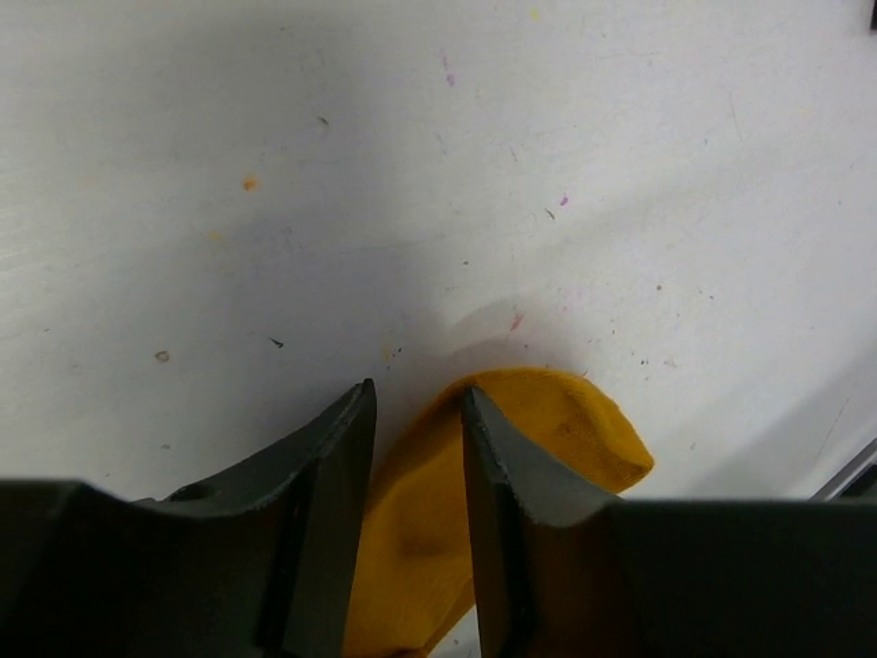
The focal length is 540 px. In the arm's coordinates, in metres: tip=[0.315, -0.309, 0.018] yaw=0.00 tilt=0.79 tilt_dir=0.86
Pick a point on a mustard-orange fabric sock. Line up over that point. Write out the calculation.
Mustard-orange fabric sock: pixel (413, 581)
Spot straight below the gripper: (396, 383)
Offset right in the picture ≈ -0.001 m
Offset up in the picture ≈ -0.065 m
Picture right, in the arm's axes = (cos(yaw), sin(yaw)) = (cos(0.00), sin(0.00)) = (1.000, 0.000)
Picture up, in the arm's axes = (-sin(yaw), cos(yaw)) = (0.000, 1.000)
Move = offset right · picture right + offset up · picture up = -0.001 · (1.000, 0.000) + (-0.065) · (0.000, 1.000) = (-0.001, -0.065) m
Goal = tip + move = (0.315, -0.309) + (-0.001, -0.065) = (0.314, -0.374) m
Distance to move = √((-0.001)² + (-0.065)²) = 0.065 m
Already lined up (within 0.02 m)? 0.065 ≥ 0.02, so no
